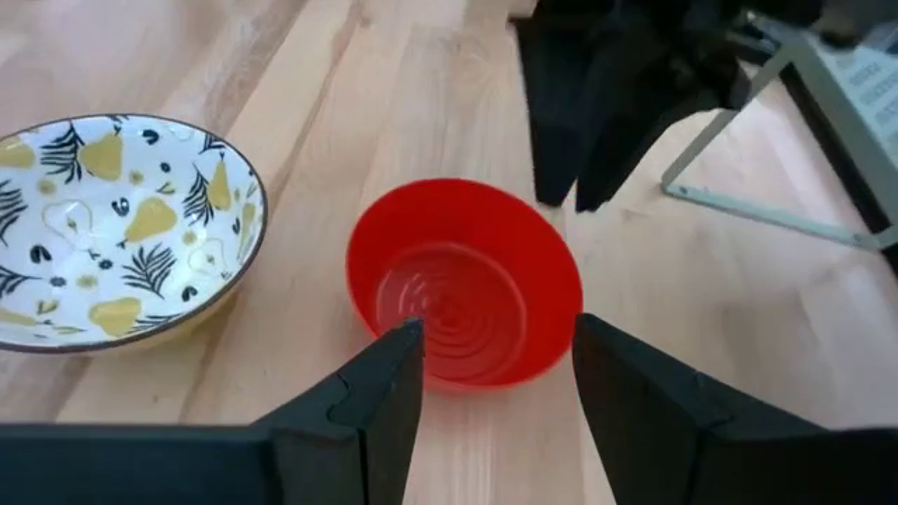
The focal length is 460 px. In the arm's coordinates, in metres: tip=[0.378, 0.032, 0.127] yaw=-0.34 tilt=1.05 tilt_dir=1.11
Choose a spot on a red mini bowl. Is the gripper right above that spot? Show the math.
Red mini bowl: at (463, 298)
Where the gripper would land: (415, 467)
Gap right in the picture ≈ 0.021 m
Gap up in the picture ≈ 0.089 m
Picture right, in the arm's axes = (cos(yaw), sin(yaw)) = (cos(-0.34), sin(-0.34)) = (0.943, -0.333)
Picture up, in the arm's axes = (-sin(yaw), cos(yaw)) = (0.333, 0.943)
Move = gap right * picture right + gap up * picture up = 0.021 * (0.943, -0.333) + 0.089 * (0.333, 0.943) = (0.049, 0.077) m
New position = tip + move = (0.378, 0.032) + (0.049, 0.077) = (0.427, 0.109) m
Length of the move = sqrt(0.049^2 + 0.077^2) = 0.091 m
Lined up (within 0.02 m)? 0.091 >= 0.02, so no
